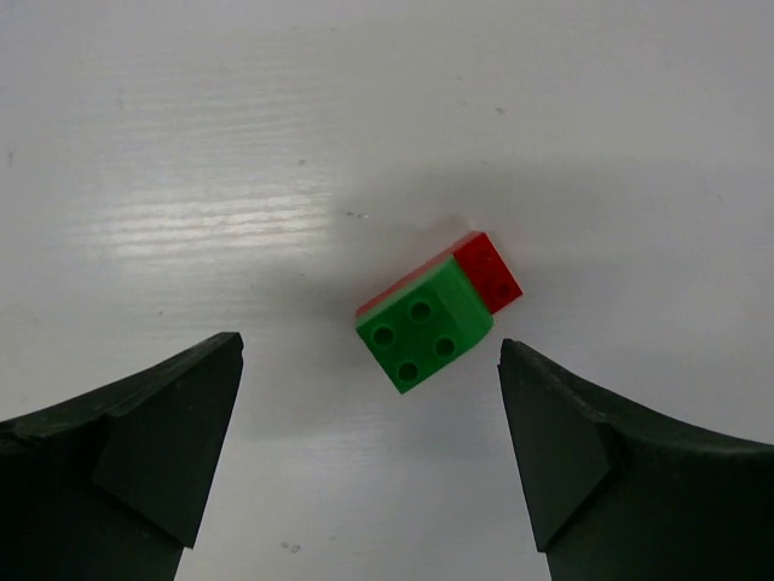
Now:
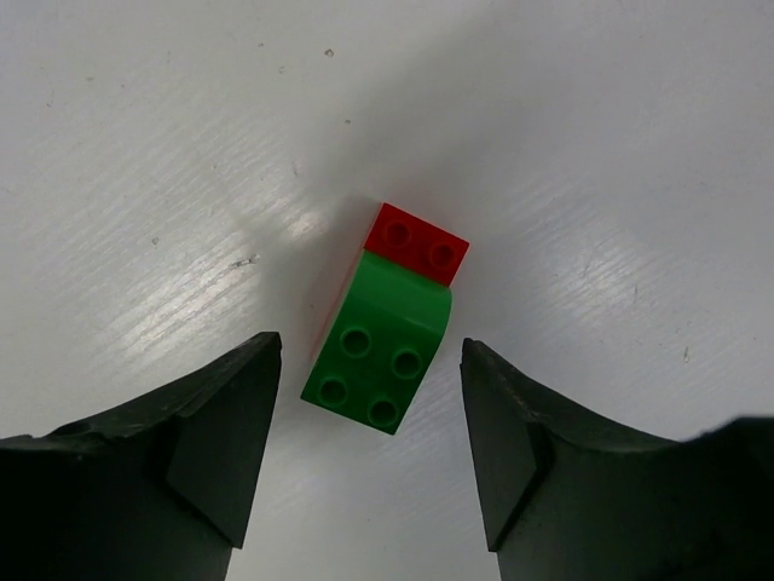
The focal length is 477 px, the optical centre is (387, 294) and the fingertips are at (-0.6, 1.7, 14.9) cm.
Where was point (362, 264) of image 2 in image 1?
[447, 264]
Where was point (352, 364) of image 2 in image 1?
[408, 326]
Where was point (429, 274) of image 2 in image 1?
[486, 298]
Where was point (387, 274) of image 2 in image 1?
[460, 280]
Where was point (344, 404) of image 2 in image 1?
[384, 351]
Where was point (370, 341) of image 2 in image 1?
[430, 316]
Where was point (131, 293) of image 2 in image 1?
[260, 187]
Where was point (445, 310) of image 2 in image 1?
[487, 328]
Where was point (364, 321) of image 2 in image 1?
[432, 301]
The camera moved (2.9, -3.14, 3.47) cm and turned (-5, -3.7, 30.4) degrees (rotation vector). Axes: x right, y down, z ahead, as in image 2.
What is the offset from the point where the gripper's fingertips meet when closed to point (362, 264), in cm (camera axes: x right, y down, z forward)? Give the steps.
Match in image 1: (447, 264)
Lens distortion: small
Without the rotation = (447, 264) rotated by (5, 3.7, -30.4) degrees = (443, 188)
Shift in x = 443 - 362 = 81 px
Pixels from centre = 443 - 387 = 56 px
Depth = (focal length * move right - pixels from centre * move ahead) / shift = (477 * 2.9 - 56 * 3.47) / 81 = (1383.3 - 194.32) / 81 = 1188.98 / 81 = 14.7 cm
Right of the camera = (x - centre x) * depth / focal length = (362 - 387) * 14.7 / 477 = -0.8 cm
Down from the camera = (y - centre y) * depth / focal length = (264 - 294) * 14.7 / 477 = -0.9 cm
From the fingertips = (right, down, depth) - fingertips = (-0.8, -0.9, 14.7) - (-0.6, 1.7, 14.9) = (-0.2, -2.6, -0.2) cm
Would the fingertips close on that exact spot? no
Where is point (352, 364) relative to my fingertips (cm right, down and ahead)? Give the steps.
Match in image 1: (408, 326)
Lens distortion: small
Without the rotation = (408, 326) rotated by (5, 3.7, -30.4) degrees = (440, 263)
Shift in y = 263 - 364 = -101 px
Pixels from centre = 263 - 294 = -31 px
Depth = (focal length * move down - pixels from centre * move ahead) / shift = (477 * (-3.14) - (-31) * 3.47) / (-101) = (-1497.78 - (-107.57)) / (-101) = -1390.21 / (-101) = 13.8 cm
Right of the camera = (x - centre x) * depth / focal length = (352 - 387) * 13.8 / 477 = -1.0 cm
Down from the camera = (y - centre y) * depth / focal length = (364 - 294) * 13.8 / 477 = 2.0 cm
From the fingertips = (right, down, depth) - fingertips = (-1.0, 2.0, 13.8) - (-0.6, 1.7, 14.9) = (-0.4, 0.3, -1.1) cm
Would the fingertips close on that exact spot? yes
